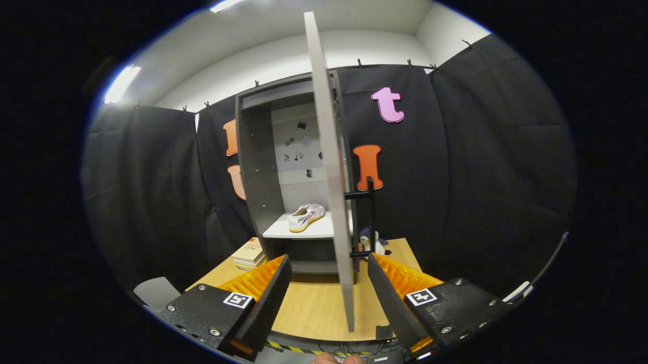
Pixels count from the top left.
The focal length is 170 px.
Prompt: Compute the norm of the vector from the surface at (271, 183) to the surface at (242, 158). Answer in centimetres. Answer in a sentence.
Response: A straight line from the surface at (271, 183) to the surface at (242, 158) would be 22.3 centimetres long.

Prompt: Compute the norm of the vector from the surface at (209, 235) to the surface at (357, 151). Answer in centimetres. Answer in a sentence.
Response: A straight line from the surface at (209, 235) to the surface at (357, 151) would be 126.8 centimetres long.

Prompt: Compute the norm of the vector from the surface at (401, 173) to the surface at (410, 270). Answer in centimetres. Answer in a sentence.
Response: A straight line from the surface at (401, 173) to the surface at (410, 270) would be 98.8 centimetres long.

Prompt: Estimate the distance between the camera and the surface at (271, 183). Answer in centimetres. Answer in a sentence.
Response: The surface at (271, 183) has a depth from the camera of 74.1 centimetres.

